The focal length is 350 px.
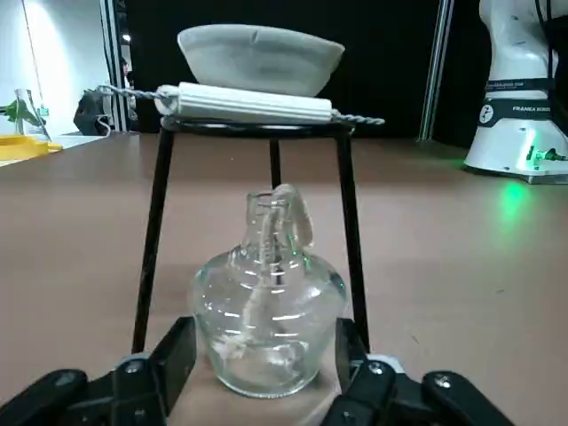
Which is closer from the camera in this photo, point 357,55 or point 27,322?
point 27,322

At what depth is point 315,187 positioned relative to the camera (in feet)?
1.84

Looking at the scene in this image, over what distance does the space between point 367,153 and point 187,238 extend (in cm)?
71.7

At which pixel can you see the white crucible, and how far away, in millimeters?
[262, 59], 111 millimeters

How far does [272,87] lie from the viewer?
11.7 cm

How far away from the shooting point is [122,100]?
1208mm

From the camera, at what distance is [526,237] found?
38.2 cm

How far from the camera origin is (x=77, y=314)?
0.721ft

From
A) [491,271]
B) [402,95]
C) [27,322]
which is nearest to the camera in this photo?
[27,322]

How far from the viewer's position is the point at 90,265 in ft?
0.93

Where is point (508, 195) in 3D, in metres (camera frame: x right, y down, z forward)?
(0.366, -0.036, 0.560)

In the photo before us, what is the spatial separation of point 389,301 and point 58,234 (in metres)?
0.32

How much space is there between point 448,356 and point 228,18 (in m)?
1.25

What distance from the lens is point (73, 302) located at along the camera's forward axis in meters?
0.23

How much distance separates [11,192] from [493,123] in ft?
2.78

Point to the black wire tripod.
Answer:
[152, 256]

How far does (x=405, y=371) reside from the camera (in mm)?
183

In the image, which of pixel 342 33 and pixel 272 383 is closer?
pixel 272 383

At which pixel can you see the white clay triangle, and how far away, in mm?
(244, 101), 110 mm

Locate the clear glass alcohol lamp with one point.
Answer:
(269, 311)

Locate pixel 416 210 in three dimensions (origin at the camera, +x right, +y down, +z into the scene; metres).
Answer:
(0.176, -0.010, 0.461)
